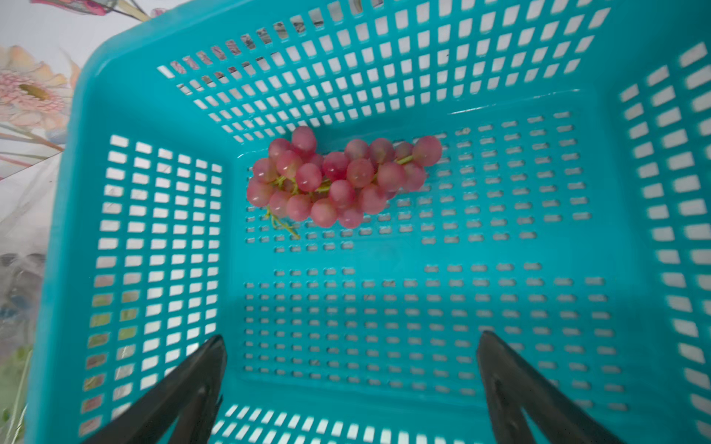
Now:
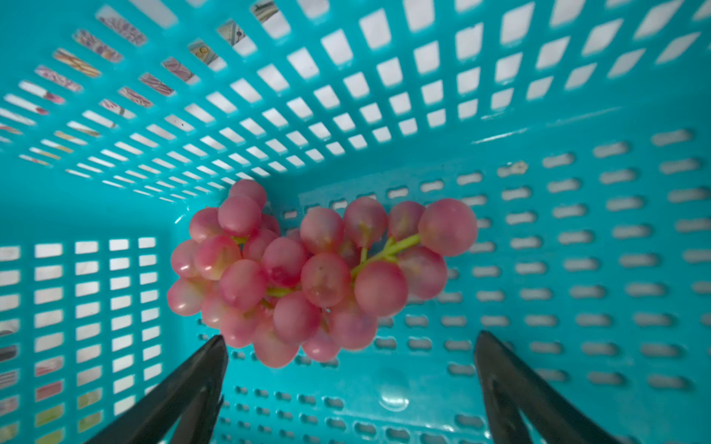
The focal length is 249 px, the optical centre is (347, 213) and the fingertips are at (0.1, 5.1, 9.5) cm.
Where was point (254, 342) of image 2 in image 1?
[309, 215]
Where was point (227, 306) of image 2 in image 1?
[295, 192]
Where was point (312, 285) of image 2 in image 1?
[354, 173]
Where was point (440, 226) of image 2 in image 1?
[423, 149]
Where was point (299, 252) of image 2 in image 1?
[345, 158]
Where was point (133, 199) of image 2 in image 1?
[216, 134]
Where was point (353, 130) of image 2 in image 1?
[380, 98]
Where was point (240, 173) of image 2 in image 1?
[301, 121]
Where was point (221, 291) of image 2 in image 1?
[291, 183]
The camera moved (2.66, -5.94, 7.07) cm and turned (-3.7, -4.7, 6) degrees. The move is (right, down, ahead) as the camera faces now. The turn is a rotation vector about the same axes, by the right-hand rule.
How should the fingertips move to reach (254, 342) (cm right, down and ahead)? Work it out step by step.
In image 1: (309, 215)
Lens distortion: small
With the camera's turn undone = (309, 215) rotated by (3.7, 4.7, -6) degrees = (329, 202)
Disparity in y = 202 - 342 = -140 px
Pixels from centre = 202 - 213 = -11 px
Depth = (focal length · move down - pixels from centre · move ahead) / disparity = (249 · (-5.94) - (-11) · 7.07) / (-140) = (-1479.06 - (-77.77)) / (-140) = -1401.29 / (-140) = 10.0 cm
Right of the camera ≈ -3.7 cm
Down from the camera ≈ 4.8 cm
From the fingertips = (right, down, depth) - fingertips = (-3.7, 4.8, 10.0) - (0.1, 5.1, 9.5) = (-3.8, -0.3, 0.5) cm
Is that point where the fingertips would close? maybe
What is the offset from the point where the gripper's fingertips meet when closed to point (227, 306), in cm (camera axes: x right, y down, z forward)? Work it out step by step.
In image 1: (295, 192)
Lens distortion: small
With the camera's turn undone = (295, 192) rotated by (3.7, 4.7, -6) degrees = (313, 181)
Disparity in y = 181 - 306 = -125 px
Pixels from centre = 181 - 213 = -32 px
Depth = (focal length · move down - pixels from centre · move ahead) / disparity = (249 · (-5.94) - (-32) · 7.07) / (-125) = (-1479.06 - (-226.24)) / (-125) = -1252.82 / (-125) = 10.0 cm
Right of the camera ≈ -4.8 cm
Down from the camera ≈ 3.5 cm
From the fingertips = (right, down, depth) - fingertips = (-4.8, 3.5, 10.0) - (0.1, 5.1, 9.5) = (-4.9, -1.6, 0.5) cm
Is that point where the fingertips would close? maybe
